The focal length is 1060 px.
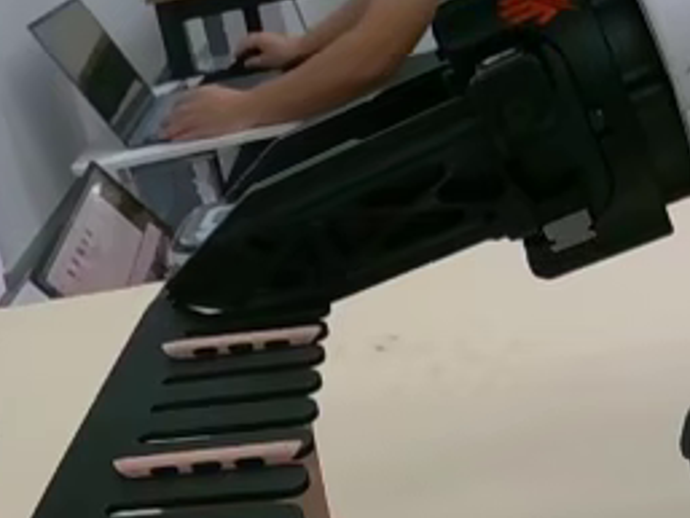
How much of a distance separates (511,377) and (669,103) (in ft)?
1.12

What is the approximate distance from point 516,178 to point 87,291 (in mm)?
748

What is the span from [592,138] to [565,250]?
0.076 ft

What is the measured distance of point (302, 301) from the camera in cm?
20.6

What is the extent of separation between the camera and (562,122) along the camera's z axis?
0.19 metres

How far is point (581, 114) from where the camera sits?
18.9 centimetres

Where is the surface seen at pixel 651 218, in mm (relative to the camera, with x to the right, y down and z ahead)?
(56, -7, 200)

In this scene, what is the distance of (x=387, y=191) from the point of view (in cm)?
19.7

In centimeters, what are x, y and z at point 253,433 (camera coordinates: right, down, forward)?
(-1.6, 3.0, 18.0)

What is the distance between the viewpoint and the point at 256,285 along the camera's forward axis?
208 mm

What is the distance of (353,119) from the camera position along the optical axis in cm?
22.0

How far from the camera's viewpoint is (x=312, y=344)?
0.19 meters

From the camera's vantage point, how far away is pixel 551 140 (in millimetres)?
190

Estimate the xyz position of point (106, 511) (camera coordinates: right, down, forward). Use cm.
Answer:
(-4.0, 4.2, 17.1)

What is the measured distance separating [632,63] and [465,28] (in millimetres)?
30

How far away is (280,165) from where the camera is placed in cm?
22.3
